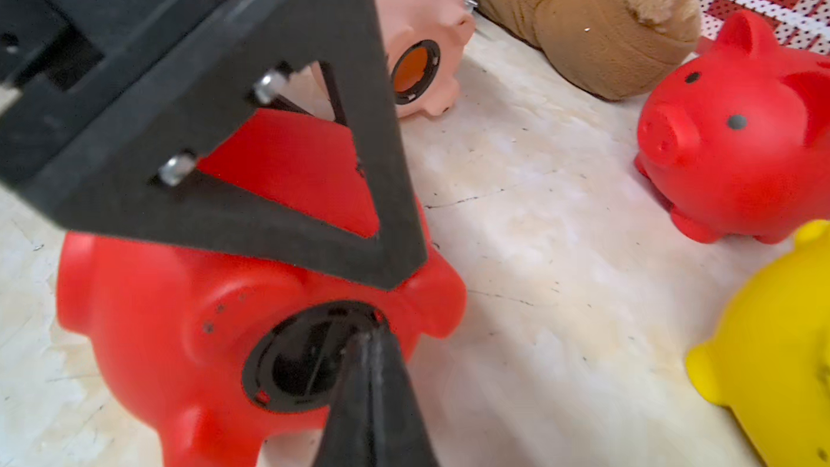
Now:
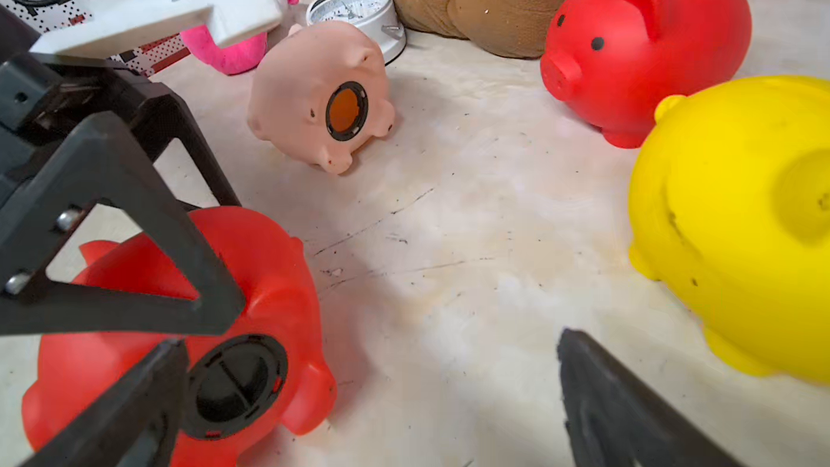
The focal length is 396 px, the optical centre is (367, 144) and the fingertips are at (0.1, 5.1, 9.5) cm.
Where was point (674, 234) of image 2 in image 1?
[820, 391]
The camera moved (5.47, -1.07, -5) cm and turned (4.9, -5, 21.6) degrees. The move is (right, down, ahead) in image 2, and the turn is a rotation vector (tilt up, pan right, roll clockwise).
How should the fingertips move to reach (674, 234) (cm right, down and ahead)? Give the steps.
Same point in image 1: (820, 391)
Lens distortion: small
Corrected for the turn = (820, 391) rotated by (-4.9, 5, -21.6) degrees = (1012, 247)
Shift in x = 1012 - 674 = 338 px
Pixels from centre = 1012 - 367 = 645 px
Depth = (focal length × move right - pixels from centre × move ahead) / shift = (396 × 5.47 - 645 × (-5)) / 338 = (2166.12 - (-3225)) / 338 = 5391.12 / 338 = 16.0 cm
Right of the camera ≈ 12.4 cm
Down from the camera ≈ 3.4 cm
From the fingertips = (right, down, depth) - fingertips = (12.4, 3.4, 16.0) - (0.1, 5.1, 9.5) = (12.3, -1.7, 6.5) cm
Between the fingers? no
